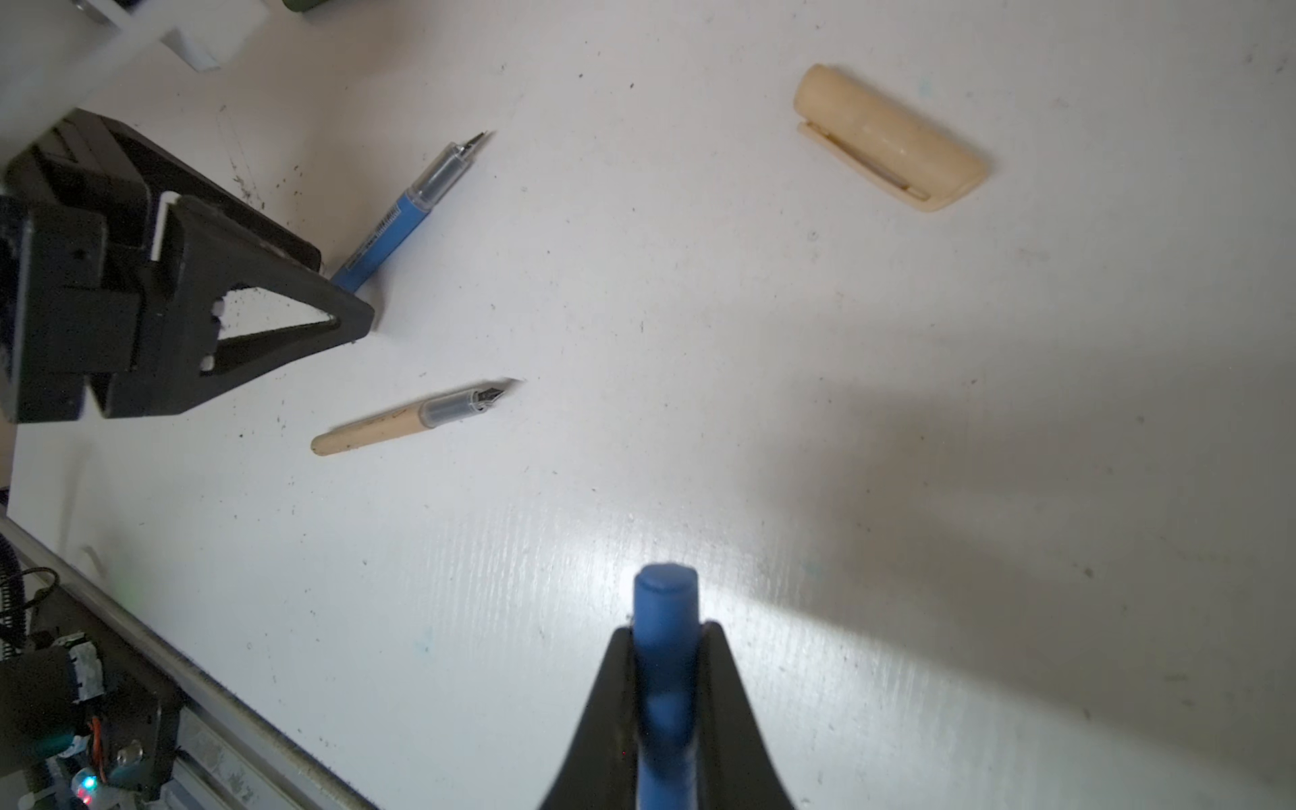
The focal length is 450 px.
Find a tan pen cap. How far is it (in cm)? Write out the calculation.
Position in the image: (884, 142)
Opposite edges: (800, 83), (963, 195)
Apparent size = sqrt((963 - 800)^2 + (195 - 83)^2) = 198 px
Physical size ≈ 5.6 cm
Distance from the camera = focal length * physical size / apparent size = 450 * 5.6 / 198 = 12.7 cm
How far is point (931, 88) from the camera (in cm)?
13.3
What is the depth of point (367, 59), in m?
0.232
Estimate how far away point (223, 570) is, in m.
0.267
